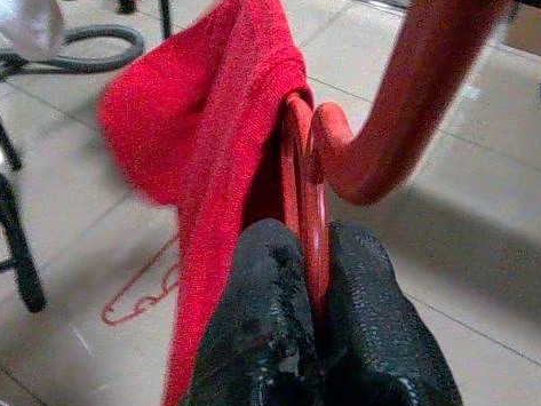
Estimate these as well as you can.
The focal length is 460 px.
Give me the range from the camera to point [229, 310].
Around 6.3 centimeters.
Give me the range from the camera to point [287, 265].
Around 6.8 centimeters.
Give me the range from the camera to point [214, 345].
Around 6.0 centimeters.
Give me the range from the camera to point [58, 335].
Around 82.0 centimeters.
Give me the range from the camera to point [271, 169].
Around 11.4 centimeters.
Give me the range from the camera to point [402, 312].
Around 6.5 centimeters.
